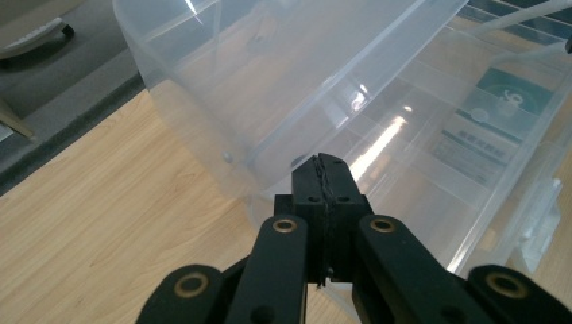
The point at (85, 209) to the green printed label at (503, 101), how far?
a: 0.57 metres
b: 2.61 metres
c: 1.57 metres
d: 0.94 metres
a
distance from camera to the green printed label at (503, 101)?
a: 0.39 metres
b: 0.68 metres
a
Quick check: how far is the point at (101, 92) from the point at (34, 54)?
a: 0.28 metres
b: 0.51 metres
b
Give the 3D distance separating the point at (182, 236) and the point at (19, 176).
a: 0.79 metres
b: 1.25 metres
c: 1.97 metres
b
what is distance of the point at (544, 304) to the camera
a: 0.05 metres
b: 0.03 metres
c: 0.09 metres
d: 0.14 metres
a
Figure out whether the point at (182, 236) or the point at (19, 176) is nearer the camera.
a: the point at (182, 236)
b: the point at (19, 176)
a
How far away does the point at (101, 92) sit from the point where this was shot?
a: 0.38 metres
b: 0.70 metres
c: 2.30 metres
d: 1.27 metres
d
